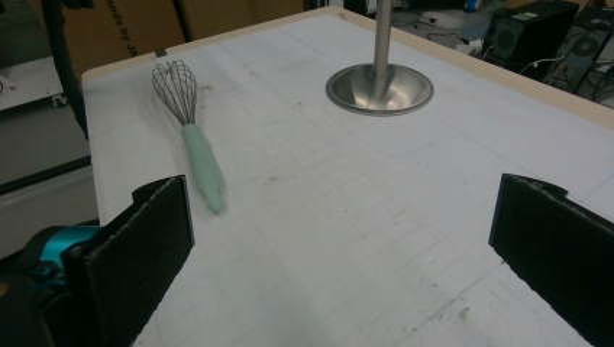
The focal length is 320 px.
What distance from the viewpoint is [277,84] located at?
1.538 ft

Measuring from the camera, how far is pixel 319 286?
23.2 cm

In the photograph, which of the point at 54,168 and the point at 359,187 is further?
the point at 54,168

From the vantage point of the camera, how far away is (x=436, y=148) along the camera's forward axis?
0.337m

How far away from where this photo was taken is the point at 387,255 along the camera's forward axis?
9.75 inches

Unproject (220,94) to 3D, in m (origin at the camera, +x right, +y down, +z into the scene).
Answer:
(-0.125, -0.114, 0.459)

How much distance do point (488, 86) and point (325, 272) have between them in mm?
355

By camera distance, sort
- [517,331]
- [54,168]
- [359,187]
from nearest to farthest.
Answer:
[517,331] < [359,187] < [54,168]

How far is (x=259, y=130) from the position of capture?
1.261 ft

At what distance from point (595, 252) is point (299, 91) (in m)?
0.414

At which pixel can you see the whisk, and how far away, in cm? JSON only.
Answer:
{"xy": [199, 155], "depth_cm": 32.5}

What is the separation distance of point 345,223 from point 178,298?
144 mm

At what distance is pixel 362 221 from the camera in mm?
273

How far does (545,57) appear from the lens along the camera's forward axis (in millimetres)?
1512

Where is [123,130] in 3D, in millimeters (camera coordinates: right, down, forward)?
(-236, -55, 405)

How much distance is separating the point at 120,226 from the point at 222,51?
0.581 meters

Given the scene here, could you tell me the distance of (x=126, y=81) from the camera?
1.682ft

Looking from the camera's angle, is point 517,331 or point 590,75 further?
point 590,75
